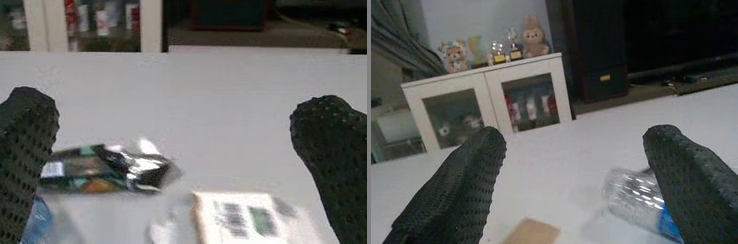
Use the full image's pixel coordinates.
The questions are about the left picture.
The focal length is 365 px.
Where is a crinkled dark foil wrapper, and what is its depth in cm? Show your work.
Position in the image: (102, 169)
Opposite edges: (107, 145), (107, 192)
Apparent size = 192 - 145 = 47 px
Actual size ≈ 3.8 cm
Distance from the camera = focal length · actual size / apparent size = 365 · 3.8 / 47 = 29.5 cm
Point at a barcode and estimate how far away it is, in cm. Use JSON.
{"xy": [233, 220], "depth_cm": 23.3}
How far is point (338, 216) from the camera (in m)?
0.08
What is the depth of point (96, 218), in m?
0.27
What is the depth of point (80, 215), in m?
0.27
